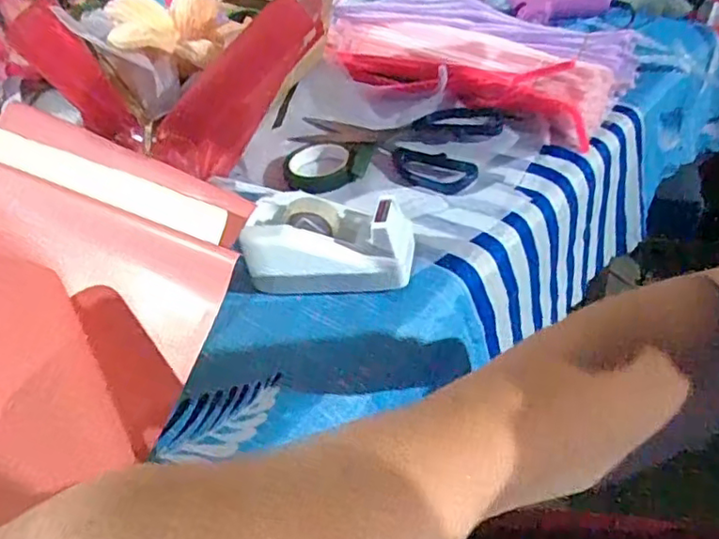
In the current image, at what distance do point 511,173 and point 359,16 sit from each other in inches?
10.65

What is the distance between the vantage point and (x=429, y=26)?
58.2 centimetres

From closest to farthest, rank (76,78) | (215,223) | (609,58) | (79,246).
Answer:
(215,223), (79,246), (76,78), (609,58)

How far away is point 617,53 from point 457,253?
0.250 m

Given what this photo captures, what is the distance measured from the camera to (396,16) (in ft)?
1.971

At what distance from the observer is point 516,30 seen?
1.797 feet

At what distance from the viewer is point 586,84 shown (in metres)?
0.467

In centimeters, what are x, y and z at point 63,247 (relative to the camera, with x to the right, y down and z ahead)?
(-17.2, -1.4, 36.8)

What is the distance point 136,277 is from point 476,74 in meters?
0.326

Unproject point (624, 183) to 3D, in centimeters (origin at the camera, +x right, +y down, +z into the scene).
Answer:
(23.7, -7.7, 53.1)

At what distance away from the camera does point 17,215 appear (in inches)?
15.75

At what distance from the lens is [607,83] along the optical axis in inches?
18.83

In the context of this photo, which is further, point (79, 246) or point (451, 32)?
point (451, 32)

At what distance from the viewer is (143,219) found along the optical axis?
0.357 meters

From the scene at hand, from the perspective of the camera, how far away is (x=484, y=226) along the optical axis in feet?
1.347

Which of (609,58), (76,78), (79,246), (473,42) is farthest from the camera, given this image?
(473,42)

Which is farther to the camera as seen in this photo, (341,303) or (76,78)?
(76,78)

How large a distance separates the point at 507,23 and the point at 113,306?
1.409 ft

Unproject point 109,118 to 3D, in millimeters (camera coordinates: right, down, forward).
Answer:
(-175, -107, 434)

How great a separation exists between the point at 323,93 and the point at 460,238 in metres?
0.235

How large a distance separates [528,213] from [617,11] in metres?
0.364

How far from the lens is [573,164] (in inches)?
18.03

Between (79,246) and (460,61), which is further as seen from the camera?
(460,61)
